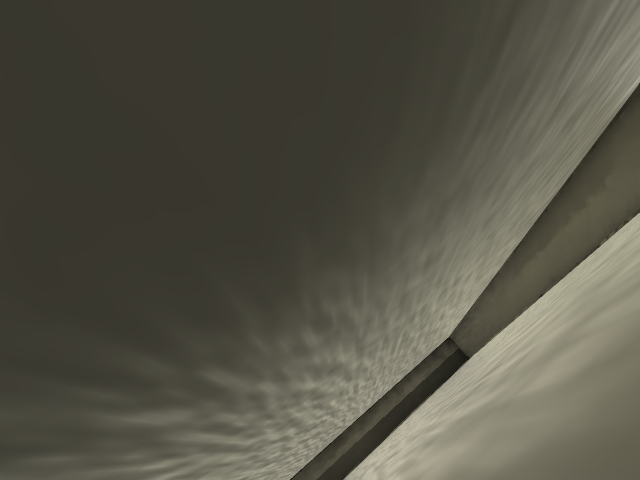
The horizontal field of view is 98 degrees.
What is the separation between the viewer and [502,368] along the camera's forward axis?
0.19 m

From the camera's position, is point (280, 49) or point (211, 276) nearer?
point (280, 49)

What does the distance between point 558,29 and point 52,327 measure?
0.27m

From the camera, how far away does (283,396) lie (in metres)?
0.28

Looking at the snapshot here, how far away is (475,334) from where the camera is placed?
3.111ft

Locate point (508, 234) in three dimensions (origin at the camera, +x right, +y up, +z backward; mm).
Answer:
(312, 9, -464)

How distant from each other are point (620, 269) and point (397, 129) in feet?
0.48

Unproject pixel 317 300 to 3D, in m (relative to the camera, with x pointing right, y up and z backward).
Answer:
(-0.002, -0.041, -0.190)

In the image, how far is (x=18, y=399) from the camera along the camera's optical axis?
9.7cm

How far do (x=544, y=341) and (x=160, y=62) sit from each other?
0.20m

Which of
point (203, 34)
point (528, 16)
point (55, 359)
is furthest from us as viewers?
point (528, 16)

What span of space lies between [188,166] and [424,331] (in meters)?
0.62

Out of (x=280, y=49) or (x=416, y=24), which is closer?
(x=280, y=49)

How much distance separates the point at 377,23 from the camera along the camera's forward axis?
0.291 feet

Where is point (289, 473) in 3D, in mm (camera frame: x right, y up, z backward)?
(-86, -656, -788)

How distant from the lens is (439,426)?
195mm

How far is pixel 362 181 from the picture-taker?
0.14 meters

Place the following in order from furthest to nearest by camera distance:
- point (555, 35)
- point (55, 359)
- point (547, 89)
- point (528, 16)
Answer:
point (547, 89) → point (555, 35) → point (528, 16) → point (55, 359)

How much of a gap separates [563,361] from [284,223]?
0.11 meters

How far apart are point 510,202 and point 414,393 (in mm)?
914

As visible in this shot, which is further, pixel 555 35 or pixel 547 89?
pixel 547 89

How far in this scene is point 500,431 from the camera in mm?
85

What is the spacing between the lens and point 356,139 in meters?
0.12
